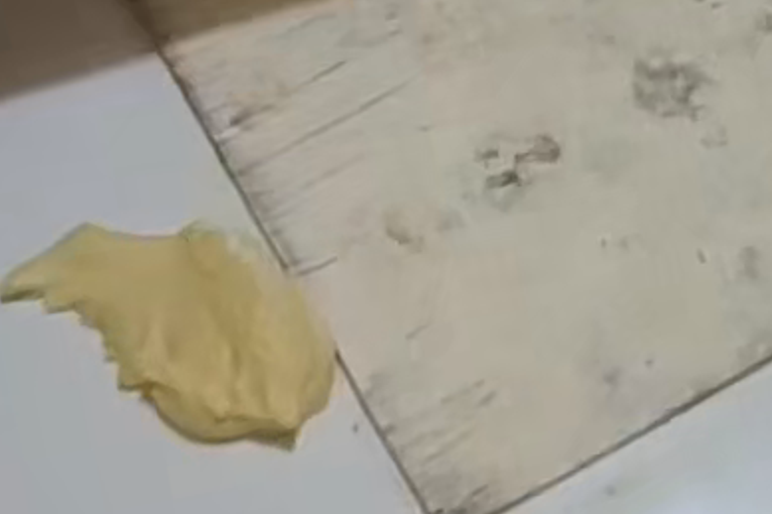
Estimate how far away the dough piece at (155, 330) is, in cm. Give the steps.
Edges: (68, 232), (312, 419)
Physical size ≈ 17.1 cm
Size in the image = √((312 − 68)² + (419 − 232)²) = 307 px
Focal length ≈ 1210 px
Distance = focal length × physical size / size in the image = 1210 × 17.1 / 307 = 67.4 cm
